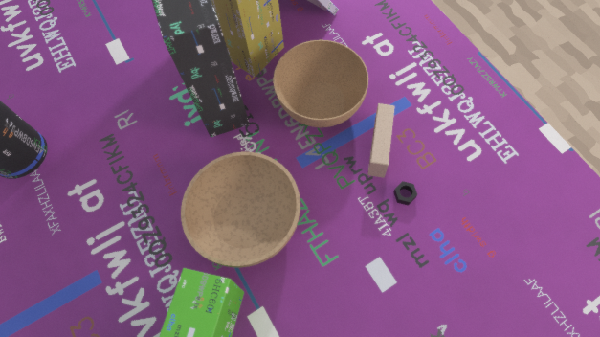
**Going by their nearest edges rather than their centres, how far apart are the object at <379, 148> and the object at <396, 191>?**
16 millimetres.

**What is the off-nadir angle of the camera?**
23°.

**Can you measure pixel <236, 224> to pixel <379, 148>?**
151 millimetres.

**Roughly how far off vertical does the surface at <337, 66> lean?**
29°.

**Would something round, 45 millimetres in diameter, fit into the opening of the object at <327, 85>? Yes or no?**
Yes.

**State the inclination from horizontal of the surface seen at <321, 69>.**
55°.

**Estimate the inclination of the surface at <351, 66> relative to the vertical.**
18°.

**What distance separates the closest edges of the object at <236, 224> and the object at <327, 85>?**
46 millimetres.

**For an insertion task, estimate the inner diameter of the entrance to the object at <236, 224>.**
98 millimetres.

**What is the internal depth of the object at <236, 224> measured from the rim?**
31 millimetres.

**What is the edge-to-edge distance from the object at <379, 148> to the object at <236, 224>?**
72 millimetres.

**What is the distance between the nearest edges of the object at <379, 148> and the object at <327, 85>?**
15 millimetres.

